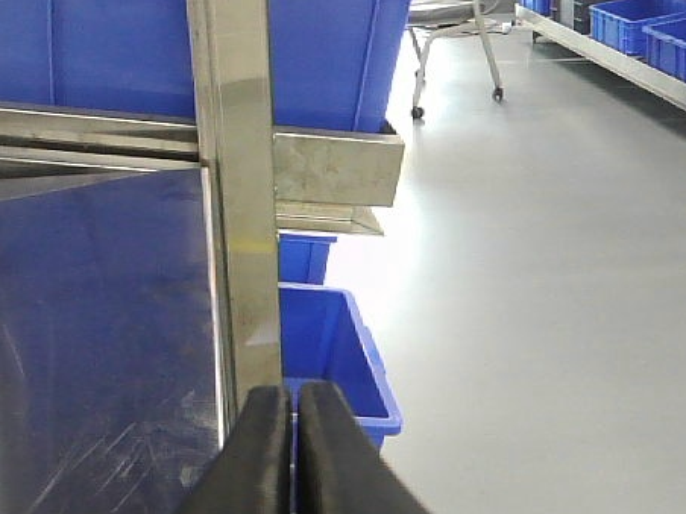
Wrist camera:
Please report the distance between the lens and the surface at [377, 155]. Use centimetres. 73.6
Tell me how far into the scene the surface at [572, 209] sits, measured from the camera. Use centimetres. 238.2
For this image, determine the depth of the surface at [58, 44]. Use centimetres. 67.7
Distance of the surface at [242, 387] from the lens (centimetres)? 74.6
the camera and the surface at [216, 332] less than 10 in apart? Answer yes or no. no
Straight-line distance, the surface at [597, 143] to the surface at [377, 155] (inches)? 92.4
